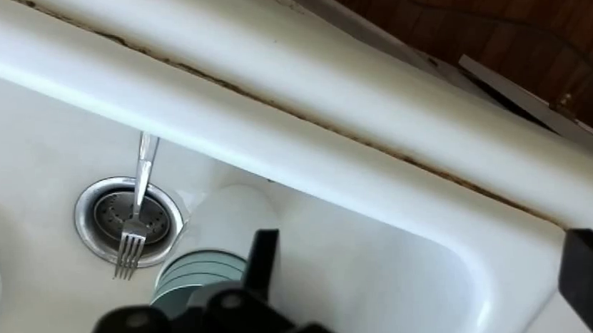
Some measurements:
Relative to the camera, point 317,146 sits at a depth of 30.5 centimeters.
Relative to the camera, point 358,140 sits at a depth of 31.5 centimeters.
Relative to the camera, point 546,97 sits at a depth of 136.6 centimeters.
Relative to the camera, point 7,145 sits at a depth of 52.3 centimeters.
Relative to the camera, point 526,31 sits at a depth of 130.2 centimeters.
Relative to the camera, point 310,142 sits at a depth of 30.5 centimeters.
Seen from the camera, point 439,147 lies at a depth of 31.5 centimeters.
